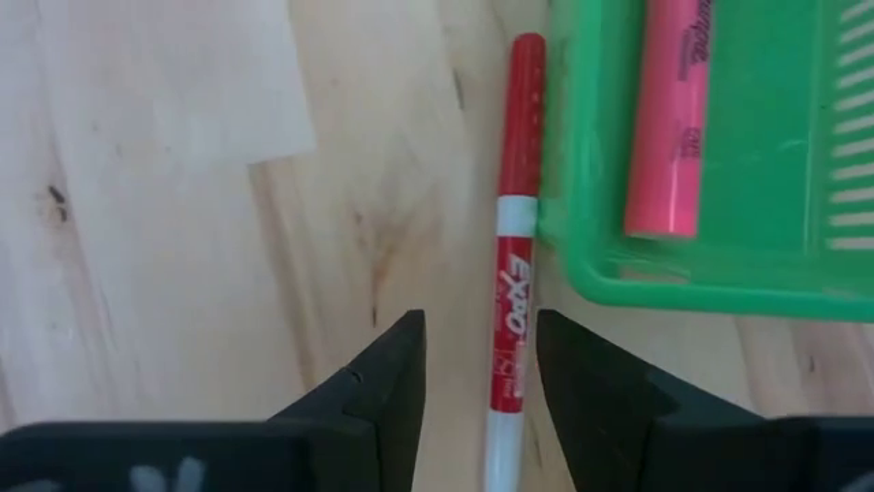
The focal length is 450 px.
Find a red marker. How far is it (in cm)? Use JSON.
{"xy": [515, 289], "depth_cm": 12.3}
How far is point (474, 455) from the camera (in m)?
0.129
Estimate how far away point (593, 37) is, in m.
0.078
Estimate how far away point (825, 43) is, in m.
0.137
